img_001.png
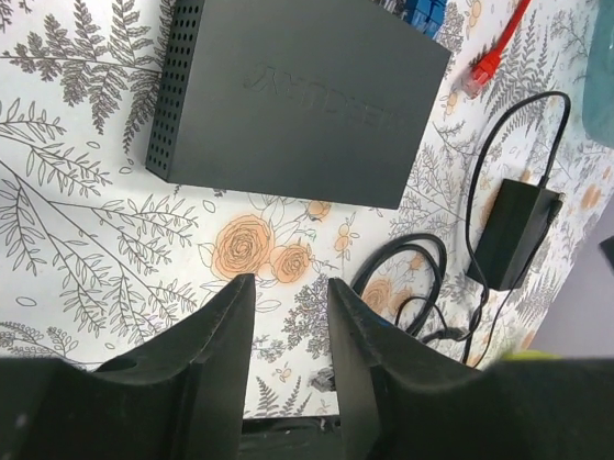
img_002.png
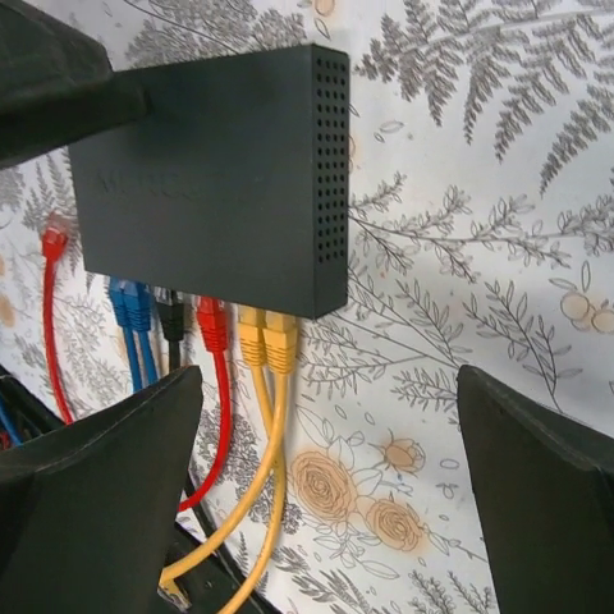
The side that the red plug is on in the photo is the left.
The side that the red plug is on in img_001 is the right.
